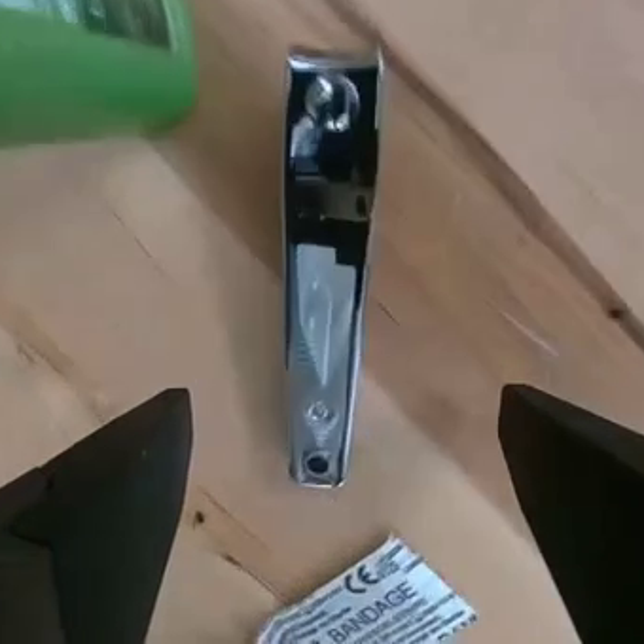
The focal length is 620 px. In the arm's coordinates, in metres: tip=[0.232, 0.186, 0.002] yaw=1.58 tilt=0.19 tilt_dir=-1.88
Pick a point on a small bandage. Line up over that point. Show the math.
Small bandage: pixel (372, 597)
Going straight down, the gripper lands at: (360, 392)
Offset right in the image ≈ 0.004 m
Offset up in the image ≈ -0.053 m
Image right, in the arm's axes = (cos(yaw), sin(yaw)) = (cos(1.58), sin(1.58)) = (-0.009, 1.000)
Image up, in the arm's axes = (-sin(yaw), cos(yaw)) = (-1.000, -0.009)
Move = offset right × image right + offset up × image up = 0.004 × (-0.009, 1.000) + (-0.053) × (-1.000, -0.009) = (0.053, 0.004) m
Target = tip + move = (0.232, 0.186) + (0.053, 0.004) = (0.285, 0.190) m
Length of the move = √(0.053² + 0.004²) = 0.053 m
Lined up already (within 0.02 m)? 0.053 ≥ 0.02, so no
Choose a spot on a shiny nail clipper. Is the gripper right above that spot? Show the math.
Shiny nail clipper: pixel (324, 266)
Going straight down, the gripper lands at: (360, 392)
Offset right in the image ≈ -0.007 m
Offset up in the image ≈ 0.025 m
Image right, in the arm's axes = (cos(yaw), sin(yaw)) = (cos(1.58), sin(1.58)) = (-0.009, 1.000)
Image up, in the arm's axes = (-sin(yaw), cos(yaw)) = (-1.000, -0.009)
Move = offset right × image right + offset up × image up = -0.007 × (-0.009, 1.000) + 0.025 × (-1.000, -0.009) = (-0.025, -0.007) m
Target = tip + move = (0.232, 0.186) + (-0.025, -0.007) = (0.207, 0.179) m
Length of the move = √((-0.025)² + (-0.007)²) = 0.026 m
Lined up (within 0.02 m)? 0.026 ≥ 0.02, so no
